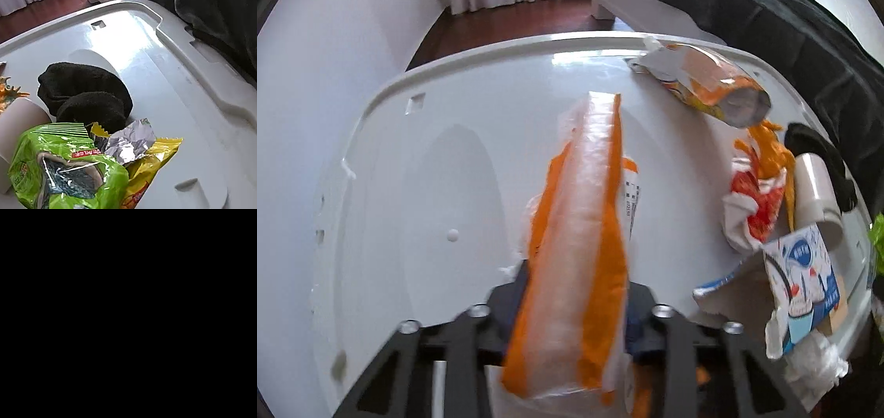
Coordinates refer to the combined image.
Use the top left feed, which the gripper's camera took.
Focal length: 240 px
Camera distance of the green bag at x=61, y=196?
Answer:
7.8 cm.
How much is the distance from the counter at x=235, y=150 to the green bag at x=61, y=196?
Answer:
14.6 cm.
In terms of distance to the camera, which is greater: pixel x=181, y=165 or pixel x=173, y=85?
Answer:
Pixel x=173, y=85.
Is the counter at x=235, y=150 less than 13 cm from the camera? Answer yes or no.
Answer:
No.
